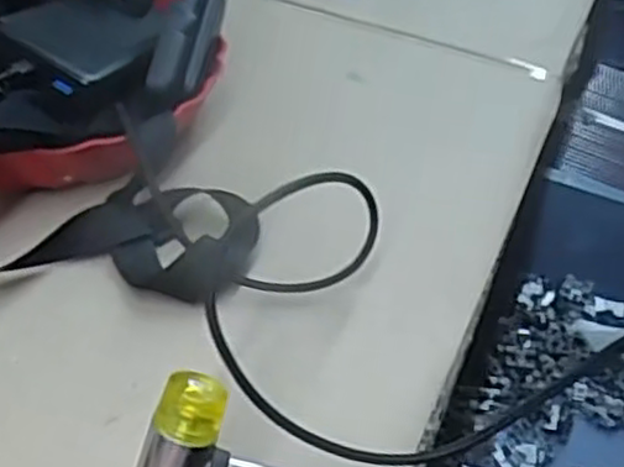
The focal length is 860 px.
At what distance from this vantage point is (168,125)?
19.74 inches

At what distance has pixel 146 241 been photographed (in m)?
0.489

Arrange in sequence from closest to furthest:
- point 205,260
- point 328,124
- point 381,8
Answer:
point 205,260, point 328,124, point 381,8

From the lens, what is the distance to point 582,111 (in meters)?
1.085

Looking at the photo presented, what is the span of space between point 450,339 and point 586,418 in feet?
0.488

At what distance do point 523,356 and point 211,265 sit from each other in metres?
0.409

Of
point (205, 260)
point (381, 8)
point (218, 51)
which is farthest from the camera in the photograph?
point (381, 8)

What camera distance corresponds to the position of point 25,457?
0.393 m

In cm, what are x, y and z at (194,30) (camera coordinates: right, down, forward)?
(-7.6, -13.1, 55.6)

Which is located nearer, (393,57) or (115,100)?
(115,100)

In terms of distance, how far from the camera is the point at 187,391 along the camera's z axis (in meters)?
0.306

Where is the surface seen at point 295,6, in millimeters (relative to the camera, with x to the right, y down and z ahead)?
(-13, -189, 718)

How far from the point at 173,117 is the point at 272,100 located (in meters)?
0.148

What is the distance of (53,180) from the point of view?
50.8 cm

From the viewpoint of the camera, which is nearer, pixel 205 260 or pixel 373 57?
pixel 205 260

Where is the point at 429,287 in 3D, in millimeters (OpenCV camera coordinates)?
(97, 44, 709)

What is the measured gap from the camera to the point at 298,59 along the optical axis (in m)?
0.656

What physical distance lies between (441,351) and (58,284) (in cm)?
35.8

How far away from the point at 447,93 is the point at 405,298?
17.0 centimetres

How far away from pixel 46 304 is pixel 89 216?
54 mm

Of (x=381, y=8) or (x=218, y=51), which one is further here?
(x=381, y=8)

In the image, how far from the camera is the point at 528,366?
774 millimetres

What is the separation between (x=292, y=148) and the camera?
0.651m
